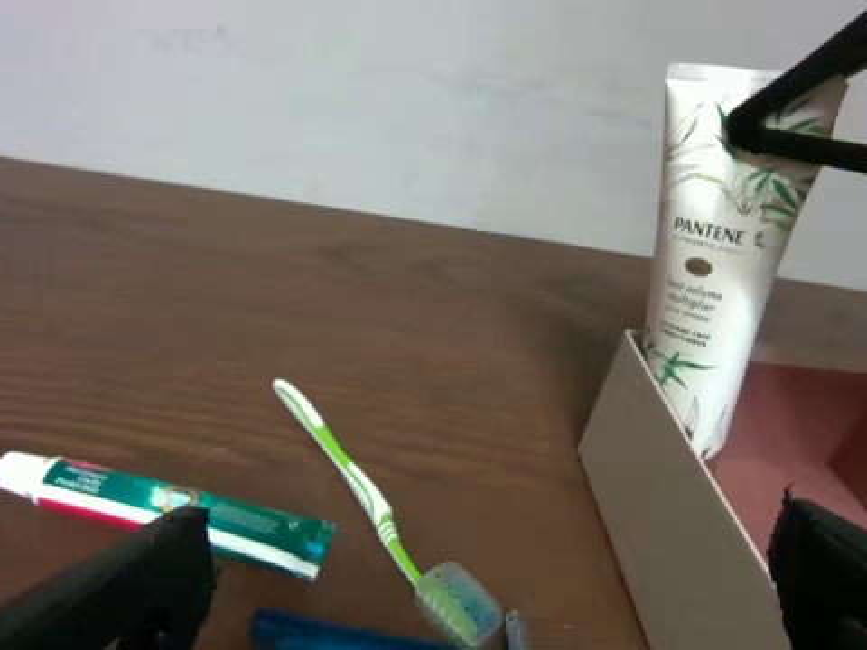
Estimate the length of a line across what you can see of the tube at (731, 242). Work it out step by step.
Actual span ≈ 18.5 cm
Edge pixels: (713, 456), (747, 71)
Apparent span = sqrt((747 - 713)^2 + (456 - 71)^2) = 386 px
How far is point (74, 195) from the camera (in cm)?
50.5
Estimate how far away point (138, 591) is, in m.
0.075
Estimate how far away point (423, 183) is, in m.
0.589
